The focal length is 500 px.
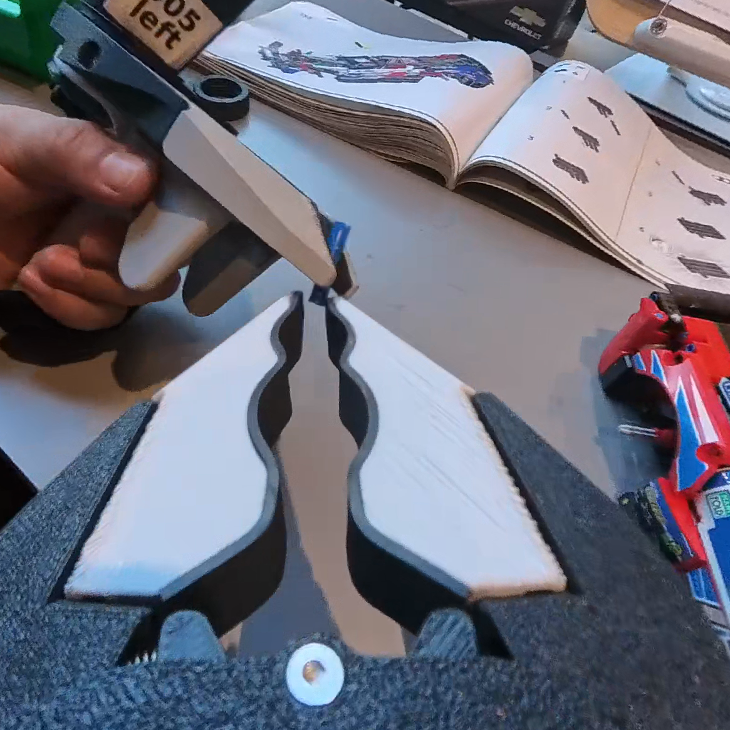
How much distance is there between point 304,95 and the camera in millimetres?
370

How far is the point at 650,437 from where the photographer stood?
24.8 cm

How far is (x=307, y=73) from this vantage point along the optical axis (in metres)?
0.394

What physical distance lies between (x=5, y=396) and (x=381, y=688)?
0.720 ft

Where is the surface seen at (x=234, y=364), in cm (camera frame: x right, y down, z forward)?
(-2.8, 0.0, 10.4)

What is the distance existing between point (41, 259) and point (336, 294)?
0.121 meters

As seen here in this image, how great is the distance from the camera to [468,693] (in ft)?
0.172

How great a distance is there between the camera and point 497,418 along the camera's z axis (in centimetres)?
9.4

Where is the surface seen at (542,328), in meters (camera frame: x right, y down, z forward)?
(0.100, -0.023, 0.302)

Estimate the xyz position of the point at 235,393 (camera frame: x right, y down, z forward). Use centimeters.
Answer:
(-2.5, 0.5, 9.5)

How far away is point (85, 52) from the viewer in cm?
14.6

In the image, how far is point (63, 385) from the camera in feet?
0.700

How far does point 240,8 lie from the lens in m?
0.211

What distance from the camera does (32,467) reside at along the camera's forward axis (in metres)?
0.190
